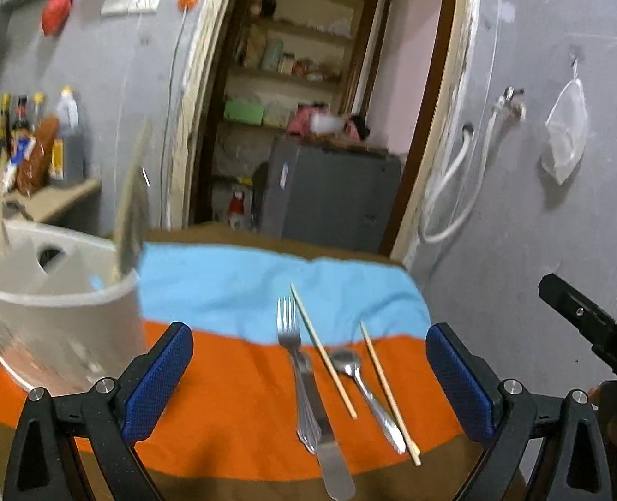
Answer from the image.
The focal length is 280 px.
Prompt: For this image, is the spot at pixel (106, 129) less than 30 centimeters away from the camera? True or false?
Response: False

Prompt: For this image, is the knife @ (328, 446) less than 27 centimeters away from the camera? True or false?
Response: True

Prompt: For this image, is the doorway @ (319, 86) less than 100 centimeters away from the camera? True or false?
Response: False

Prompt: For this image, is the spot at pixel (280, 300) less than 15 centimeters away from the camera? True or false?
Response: False

